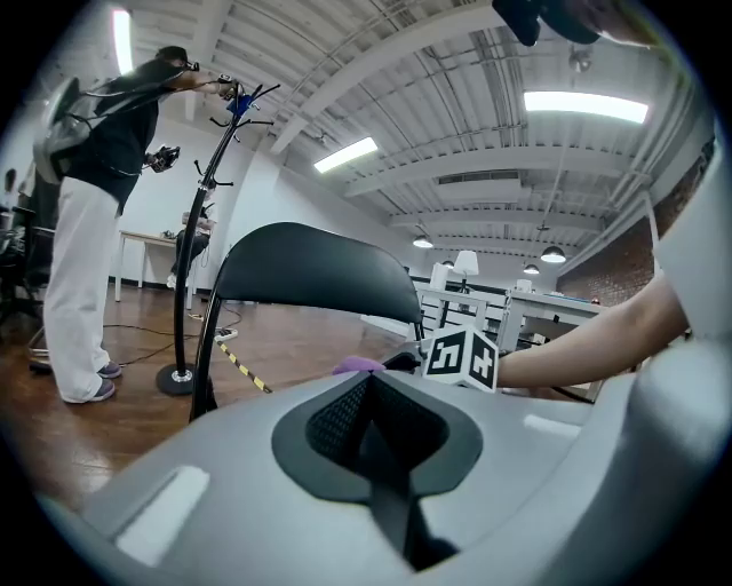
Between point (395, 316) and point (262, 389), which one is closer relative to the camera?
point (395, 316)

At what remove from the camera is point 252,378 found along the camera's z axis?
33.55 inches

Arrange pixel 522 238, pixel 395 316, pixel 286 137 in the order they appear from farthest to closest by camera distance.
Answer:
1. pixel 522 238
2. pixel 286 137
3. pixel 395 316

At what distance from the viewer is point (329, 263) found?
35.2cm

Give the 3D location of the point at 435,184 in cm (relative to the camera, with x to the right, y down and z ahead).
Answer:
(135.9, -204.4, 297.3)

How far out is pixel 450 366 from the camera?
0.17m

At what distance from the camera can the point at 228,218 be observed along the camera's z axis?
2217 mm

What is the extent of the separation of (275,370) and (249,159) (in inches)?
128.56

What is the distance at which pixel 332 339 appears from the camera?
1.89 meters

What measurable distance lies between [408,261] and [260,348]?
15.656 feet

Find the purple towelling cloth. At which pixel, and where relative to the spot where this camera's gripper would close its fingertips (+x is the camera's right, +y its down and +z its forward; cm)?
(356, 364), offset (-2.4, 7.1, 15.8)

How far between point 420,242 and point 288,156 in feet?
11.35

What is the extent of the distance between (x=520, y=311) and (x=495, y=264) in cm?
519.4

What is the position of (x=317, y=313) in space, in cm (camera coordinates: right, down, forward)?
(-88.5, 44.6, 305.0)

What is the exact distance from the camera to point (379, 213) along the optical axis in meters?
4.58

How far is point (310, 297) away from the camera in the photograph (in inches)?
12.38

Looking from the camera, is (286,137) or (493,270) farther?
(493,270)

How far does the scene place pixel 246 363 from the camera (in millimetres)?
980
